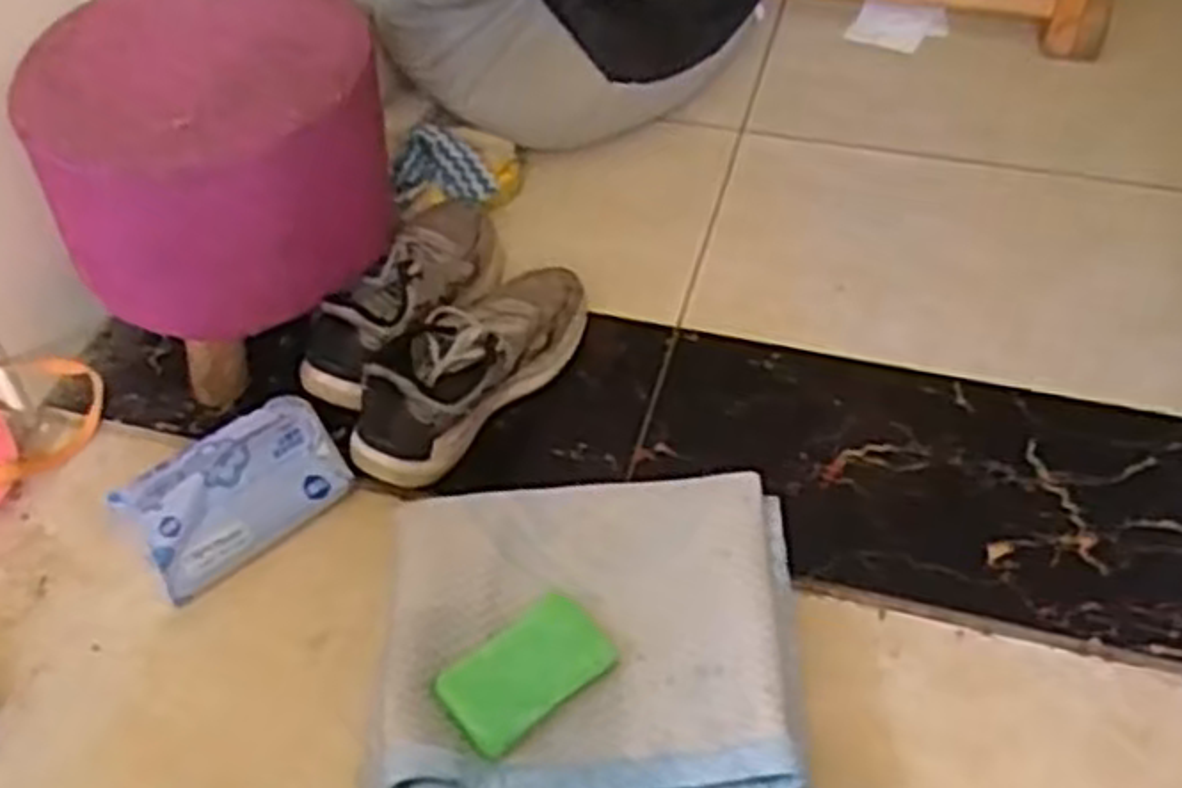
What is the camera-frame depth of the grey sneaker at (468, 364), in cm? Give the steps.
Opposite edges: (355, 465), (572, 271)
Physical size across the view ≈ 24.9 cm
Size in the image = √((572 − 355)² + (465 − 271)²) = 291 px
Focal length ≈ 1150 px
Distance from the camera = focal length × physical size / size in the image = 1150 × 24.9 / 291 = 98.4 cm
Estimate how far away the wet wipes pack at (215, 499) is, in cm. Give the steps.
Opposite edges: (144, 551), (327, 431)
Physical size across the view ≈ 17.5 cm
Size in the image = √((327 − 144)² + (551 − 431)²) = 219 px
Distance from the camera = focal length × physical size / size in the image = 1150 × 17.5 / 219 = 91.9 cm
